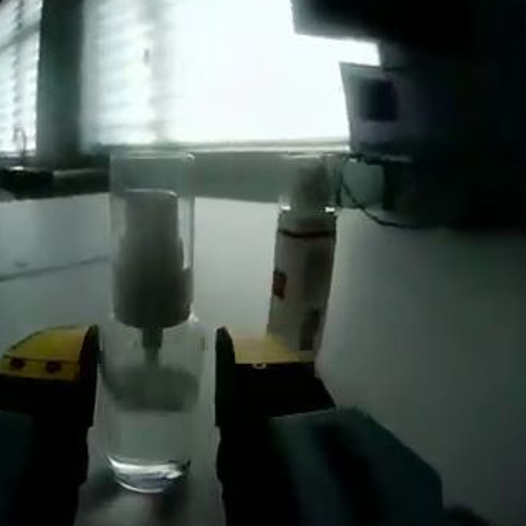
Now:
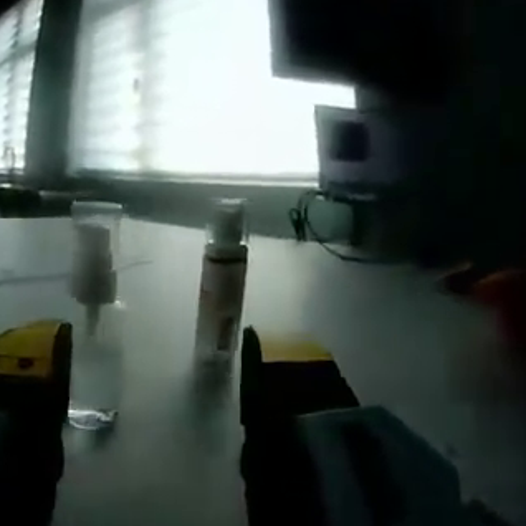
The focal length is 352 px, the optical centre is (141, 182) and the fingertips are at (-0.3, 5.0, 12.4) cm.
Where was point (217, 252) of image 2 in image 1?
[297, 222]
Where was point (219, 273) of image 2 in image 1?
[300, 250]
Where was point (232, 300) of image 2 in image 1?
[318, 284]
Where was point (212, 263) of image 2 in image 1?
[288, 238]
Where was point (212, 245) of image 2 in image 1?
[283, 212]
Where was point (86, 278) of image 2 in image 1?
[138, 275]
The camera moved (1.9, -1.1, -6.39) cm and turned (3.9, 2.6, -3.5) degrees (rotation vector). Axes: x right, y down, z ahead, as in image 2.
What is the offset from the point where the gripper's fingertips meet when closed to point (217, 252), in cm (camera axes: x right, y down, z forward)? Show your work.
Same point in image 1: (297, 222)
Lens distortion: too large to triangulate
Estimated depth ~ 23.2 cm
Right of the camera ~ 5.2 cm
Down from the camera ~ 4.7 cm
Offset = (right, down, depth) - fingertips = (5.2, 4.7, 23.2) - (-0.3, 5.0, 12.4) = (5.5, -0.3, 10.8) cm
Between the fingers? no
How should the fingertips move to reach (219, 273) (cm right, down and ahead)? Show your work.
Same point in image 1: (300, 250)
Lens distortion: too large to triangulate
Estimated depth ~ 22.8 cm
Right of the camera ~ 5.3 cm
Down from the camera ~ 6.1 cm
Offset = (right, down, depth) - fingertips = (5.3, 6.1, 22.8) - (-0.3, 5.0, 12.4) = (5.6, 1.1, 10.4) cm
Between the fingers? no
